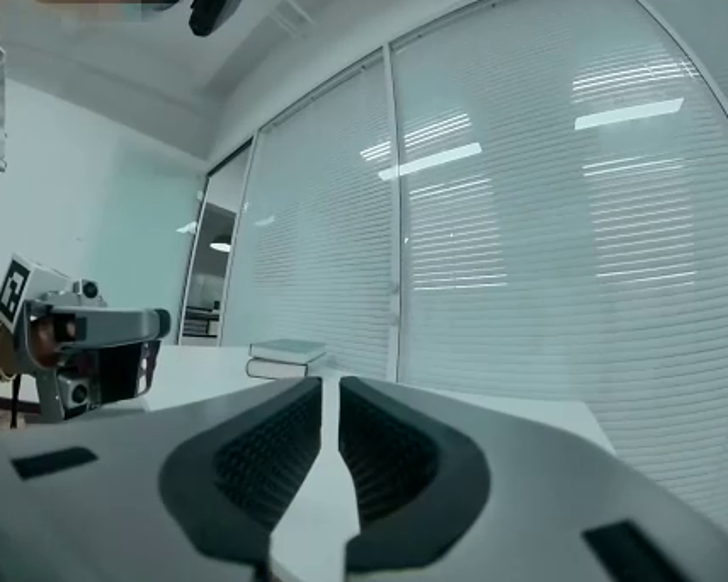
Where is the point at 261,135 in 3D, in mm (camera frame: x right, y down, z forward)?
(-700, -1076, 1499)

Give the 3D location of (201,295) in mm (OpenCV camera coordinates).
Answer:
(-1471, 73, 2092)

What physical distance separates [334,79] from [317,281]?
43.93 inches

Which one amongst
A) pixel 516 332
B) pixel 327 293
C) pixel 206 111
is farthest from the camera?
pixel 206 111

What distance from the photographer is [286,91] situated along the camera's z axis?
4.505 feet

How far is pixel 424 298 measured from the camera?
0.779 meters

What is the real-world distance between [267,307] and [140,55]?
113.66 inches

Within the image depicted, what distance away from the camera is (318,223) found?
1.066 meters

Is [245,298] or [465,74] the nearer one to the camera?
[465,74]

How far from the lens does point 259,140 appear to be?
1496 millimetres

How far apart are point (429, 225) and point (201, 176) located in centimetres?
228.0

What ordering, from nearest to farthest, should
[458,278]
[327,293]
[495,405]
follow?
[495,405] → [458,278] → [327,293]

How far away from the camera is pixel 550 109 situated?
593mm

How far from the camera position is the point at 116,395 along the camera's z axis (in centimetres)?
17.6

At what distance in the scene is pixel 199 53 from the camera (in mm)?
1526

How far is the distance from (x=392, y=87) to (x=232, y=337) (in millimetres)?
1482

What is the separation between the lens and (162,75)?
153.4 centimetres

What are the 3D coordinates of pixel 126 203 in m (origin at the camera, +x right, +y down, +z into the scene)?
(-1.897, -0.654, 1.486)

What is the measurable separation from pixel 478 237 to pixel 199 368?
34.49 inches

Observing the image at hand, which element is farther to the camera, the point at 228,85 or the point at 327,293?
the point at 228,85

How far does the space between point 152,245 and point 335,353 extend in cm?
188.3

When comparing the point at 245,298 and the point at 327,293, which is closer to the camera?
the point at 327,293

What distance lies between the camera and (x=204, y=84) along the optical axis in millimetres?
1856
